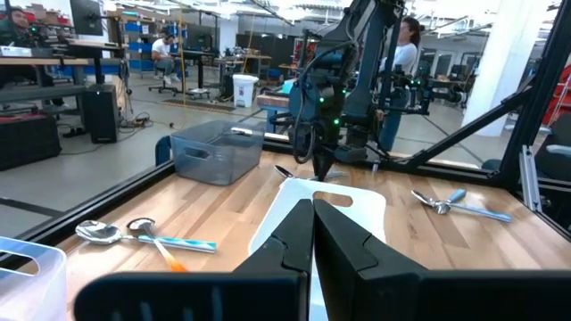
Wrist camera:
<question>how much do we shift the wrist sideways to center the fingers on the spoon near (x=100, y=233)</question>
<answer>25 cm left</answer>
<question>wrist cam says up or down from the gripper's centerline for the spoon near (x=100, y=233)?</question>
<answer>Down</answer>
